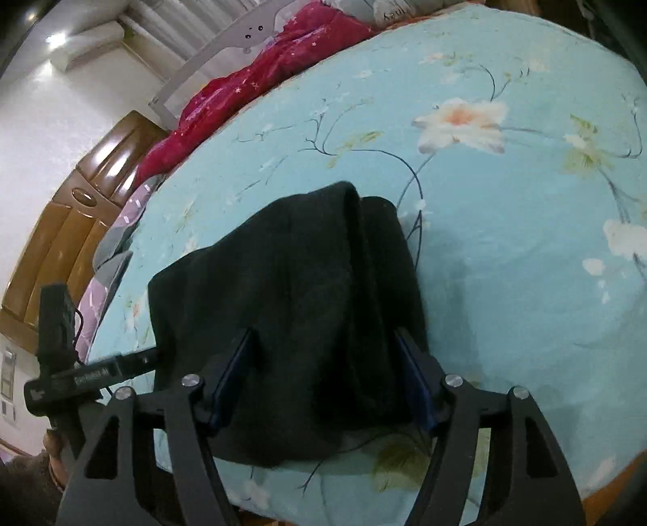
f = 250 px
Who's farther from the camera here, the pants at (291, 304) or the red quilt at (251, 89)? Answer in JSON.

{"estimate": "red quilt"}

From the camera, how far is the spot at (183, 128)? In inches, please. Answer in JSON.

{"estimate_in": 34.2}

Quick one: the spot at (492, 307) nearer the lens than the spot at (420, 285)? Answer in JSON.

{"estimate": true}

